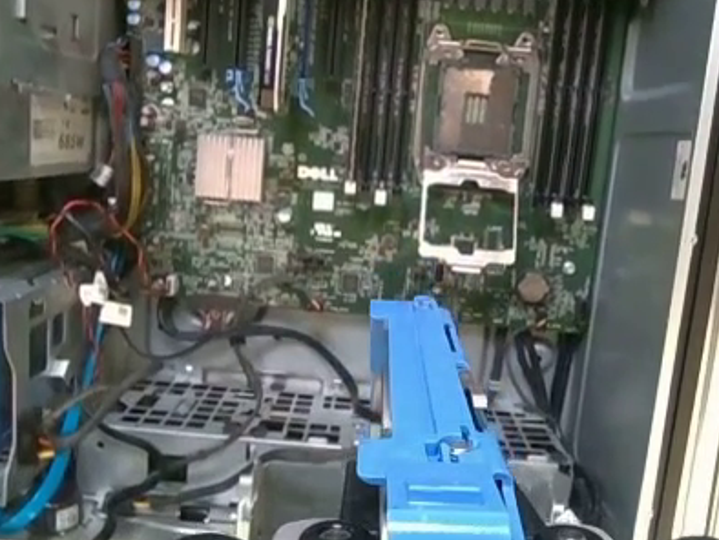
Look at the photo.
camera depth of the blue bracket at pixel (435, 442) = 0.136 m
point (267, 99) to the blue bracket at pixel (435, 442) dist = 0.310 m
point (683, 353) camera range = 0.353 m
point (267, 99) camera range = 0.410 m
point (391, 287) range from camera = 0.499 m
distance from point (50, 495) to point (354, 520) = 0.314 m
